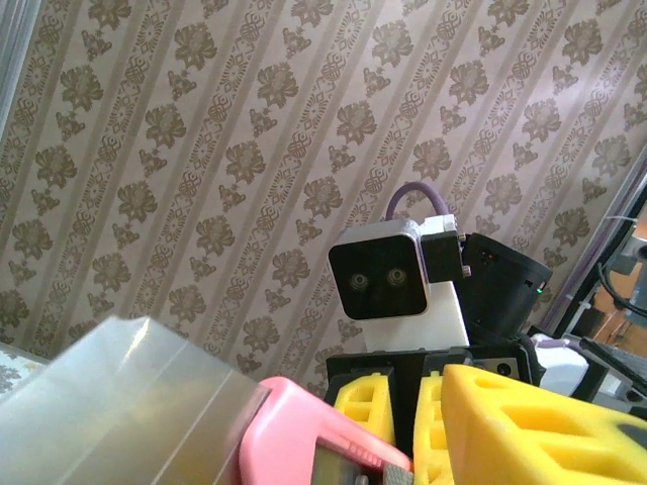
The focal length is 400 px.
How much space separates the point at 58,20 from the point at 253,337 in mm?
600

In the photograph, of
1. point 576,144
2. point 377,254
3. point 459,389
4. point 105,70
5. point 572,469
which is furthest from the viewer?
point 576,144

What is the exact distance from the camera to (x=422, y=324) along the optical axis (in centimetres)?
19.0

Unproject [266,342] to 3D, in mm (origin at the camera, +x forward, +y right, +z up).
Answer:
(712, -110, -179)

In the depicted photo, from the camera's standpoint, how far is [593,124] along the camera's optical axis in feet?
2.168

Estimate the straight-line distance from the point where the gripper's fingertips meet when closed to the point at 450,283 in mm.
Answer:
108

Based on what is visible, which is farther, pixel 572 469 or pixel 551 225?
pixel 551 225

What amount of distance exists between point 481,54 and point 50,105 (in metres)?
0.704

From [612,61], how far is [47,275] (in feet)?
3.359

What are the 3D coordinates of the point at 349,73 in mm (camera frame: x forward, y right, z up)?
(634, 36, 274)

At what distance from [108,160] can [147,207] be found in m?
0.098

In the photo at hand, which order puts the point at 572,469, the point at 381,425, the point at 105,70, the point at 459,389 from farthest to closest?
the point at 105,70 > the point at 381,425 > the point at 459,389 > the point at 572,469

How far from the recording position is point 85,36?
24.10 inches

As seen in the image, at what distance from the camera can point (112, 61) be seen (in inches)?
24.38

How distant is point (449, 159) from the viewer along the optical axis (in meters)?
0.664

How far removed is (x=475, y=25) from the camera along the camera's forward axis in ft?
2.051

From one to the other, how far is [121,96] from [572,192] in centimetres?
77.6

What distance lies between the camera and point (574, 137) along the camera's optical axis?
26.13 inches

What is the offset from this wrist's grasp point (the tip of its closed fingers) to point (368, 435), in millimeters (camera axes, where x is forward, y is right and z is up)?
(3, 8, -14)

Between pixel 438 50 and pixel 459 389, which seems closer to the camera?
pixel 459 389

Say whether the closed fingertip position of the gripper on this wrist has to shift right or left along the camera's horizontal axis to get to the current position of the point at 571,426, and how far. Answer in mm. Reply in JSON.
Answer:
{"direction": "right", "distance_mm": 39}

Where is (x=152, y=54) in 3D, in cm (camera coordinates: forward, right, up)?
(61.9, -27.8, 30.0)

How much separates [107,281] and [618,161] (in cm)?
91.2

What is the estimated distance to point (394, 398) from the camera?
0.177 metres

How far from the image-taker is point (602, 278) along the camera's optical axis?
554mm

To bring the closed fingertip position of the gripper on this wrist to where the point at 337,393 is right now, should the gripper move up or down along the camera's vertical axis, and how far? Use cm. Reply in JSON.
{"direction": "down", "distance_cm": 3.1}

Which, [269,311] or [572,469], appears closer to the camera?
[572,469]
